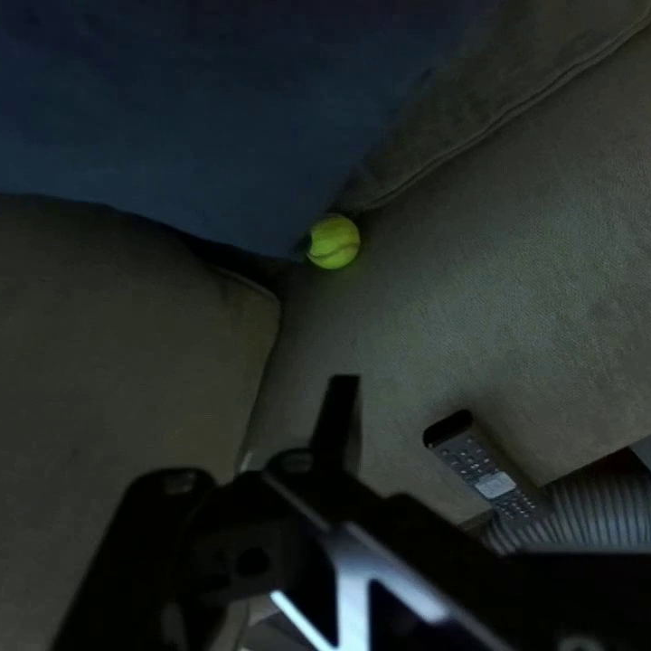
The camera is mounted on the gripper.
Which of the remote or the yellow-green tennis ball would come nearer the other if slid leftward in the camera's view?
the remote
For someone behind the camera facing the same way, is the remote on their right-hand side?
yes
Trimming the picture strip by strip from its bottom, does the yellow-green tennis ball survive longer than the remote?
yes
